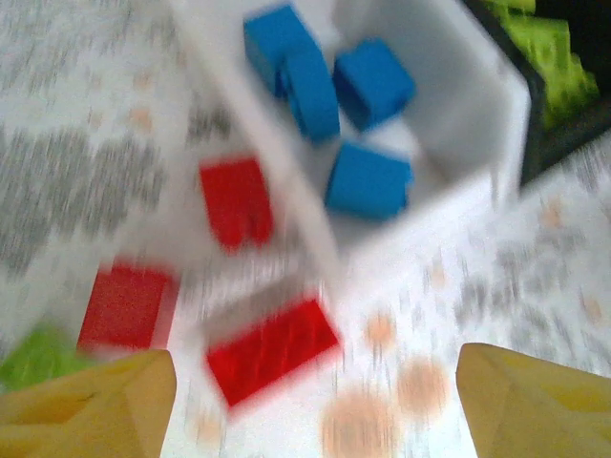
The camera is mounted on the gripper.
To bring the red lego seen at (236, 196) into the middle of the view after focusing on the blue brick seen at (374, 88), should I tell the operator to pan left or right?
A. left B. right
Answer: A
Would an arrow drawn from the gripper pointing away from the lime green lego seen at (45, 357) aim to the left or right?
A. left B. right
Answer: B
Should a gripper that must stay clear of the lime green lego seen at (45, 357) avoid moving right from the blue brick seen at (374, 88), as seen by the camera?
A. yes B. no
Answer: B
